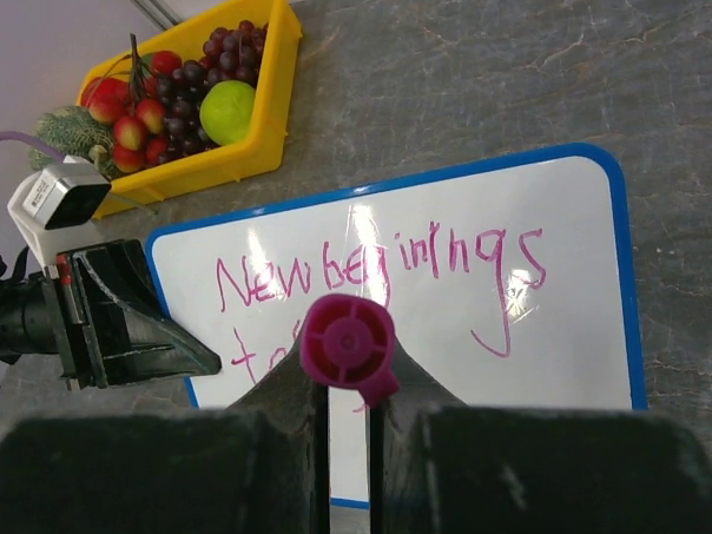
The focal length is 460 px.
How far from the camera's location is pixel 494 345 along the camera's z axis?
24.2 cm

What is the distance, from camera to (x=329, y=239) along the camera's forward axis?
0.27 m

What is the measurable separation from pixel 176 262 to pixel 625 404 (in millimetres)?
286

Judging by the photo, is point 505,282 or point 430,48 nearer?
point 505,282

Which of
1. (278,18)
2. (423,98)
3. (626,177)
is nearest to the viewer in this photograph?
(626,177)

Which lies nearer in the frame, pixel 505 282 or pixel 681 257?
pixel 505 282

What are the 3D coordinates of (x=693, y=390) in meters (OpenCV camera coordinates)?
(0.200, 0.073, 0.270)

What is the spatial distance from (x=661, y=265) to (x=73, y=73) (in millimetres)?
797

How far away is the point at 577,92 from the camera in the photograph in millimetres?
376

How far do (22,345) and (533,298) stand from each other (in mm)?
358

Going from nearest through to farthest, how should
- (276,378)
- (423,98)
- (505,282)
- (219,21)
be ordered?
(276,378), (505,282), (423,98), (219,21)

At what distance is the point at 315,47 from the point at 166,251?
357 mm

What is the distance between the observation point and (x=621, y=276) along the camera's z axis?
8.20 inches

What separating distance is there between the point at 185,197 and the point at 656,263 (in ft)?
1.63

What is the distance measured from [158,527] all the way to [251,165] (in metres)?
0.49

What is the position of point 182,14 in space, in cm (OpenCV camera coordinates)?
(-29.7, -43.1, 78.1)

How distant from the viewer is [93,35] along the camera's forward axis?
0.70m

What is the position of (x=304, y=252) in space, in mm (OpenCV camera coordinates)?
(-31, -8, 277)

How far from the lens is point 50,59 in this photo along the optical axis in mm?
662

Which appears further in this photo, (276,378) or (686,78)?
(686,78)

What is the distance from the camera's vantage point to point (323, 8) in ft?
1.90

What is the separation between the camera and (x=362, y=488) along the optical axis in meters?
0.31

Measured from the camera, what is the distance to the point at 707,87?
1.079ft
